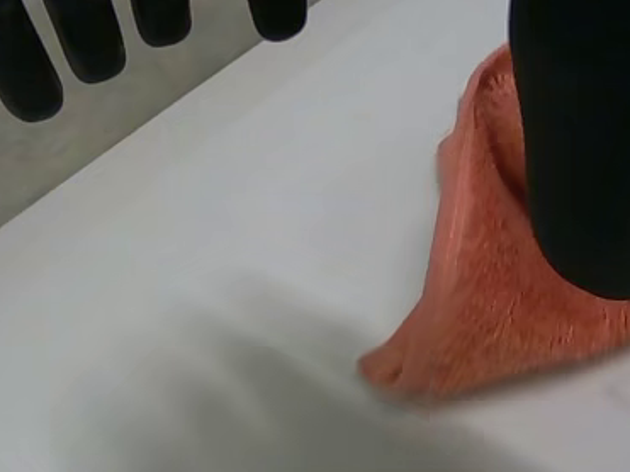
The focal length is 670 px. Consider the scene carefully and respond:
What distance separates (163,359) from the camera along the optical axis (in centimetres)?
26.6

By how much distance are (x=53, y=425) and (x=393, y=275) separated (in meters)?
0.147

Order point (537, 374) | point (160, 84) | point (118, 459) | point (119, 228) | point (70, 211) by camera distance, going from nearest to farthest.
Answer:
point (537, 374)
point (118, 459)
point (119, 228)
point (70, 211)
point (160, 84)

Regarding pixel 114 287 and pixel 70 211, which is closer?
pixel 114 287

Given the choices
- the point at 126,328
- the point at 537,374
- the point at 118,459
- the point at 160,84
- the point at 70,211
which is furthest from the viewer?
the point at 160,84

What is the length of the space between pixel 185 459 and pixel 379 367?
0.224ft

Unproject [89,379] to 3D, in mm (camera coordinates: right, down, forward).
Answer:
(-96, 61, 279)

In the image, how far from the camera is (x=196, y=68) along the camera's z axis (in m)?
0.642

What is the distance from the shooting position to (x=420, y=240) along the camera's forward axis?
0.832ft

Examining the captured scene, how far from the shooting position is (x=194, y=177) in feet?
1.387

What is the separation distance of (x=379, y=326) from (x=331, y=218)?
8.5 centimetres

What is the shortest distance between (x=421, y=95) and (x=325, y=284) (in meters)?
0.149

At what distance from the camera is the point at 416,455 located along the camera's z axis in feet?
0.578

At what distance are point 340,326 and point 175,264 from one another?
5.04 inches

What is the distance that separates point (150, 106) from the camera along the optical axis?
62.0 cm

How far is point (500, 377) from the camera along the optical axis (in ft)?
0.629

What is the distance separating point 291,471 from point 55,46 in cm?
48.9

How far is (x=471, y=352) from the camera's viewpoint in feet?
0.636

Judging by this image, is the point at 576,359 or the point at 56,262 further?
the point at 56,262

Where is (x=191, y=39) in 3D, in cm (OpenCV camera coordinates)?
(-12.0, -19.0, 63.3)

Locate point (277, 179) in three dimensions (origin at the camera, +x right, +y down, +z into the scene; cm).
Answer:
(-2.1, -3.1, 35.9)

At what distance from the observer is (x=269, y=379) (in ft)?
0.742
